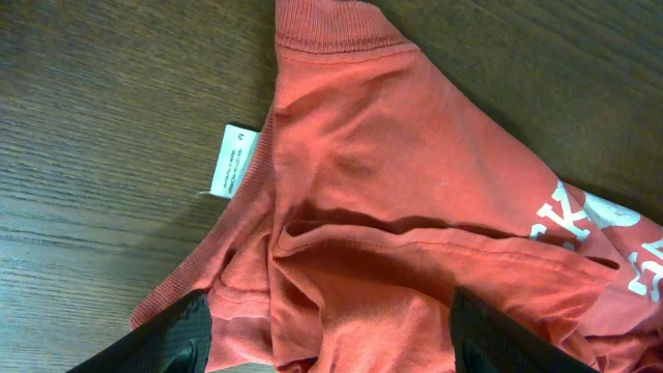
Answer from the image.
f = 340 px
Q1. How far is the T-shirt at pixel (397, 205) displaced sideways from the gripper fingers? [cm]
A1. Probably 3.2 cm to the right.

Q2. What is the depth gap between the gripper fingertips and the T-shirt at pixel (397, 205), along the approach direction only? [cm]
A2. Roughly 7.4 cm.

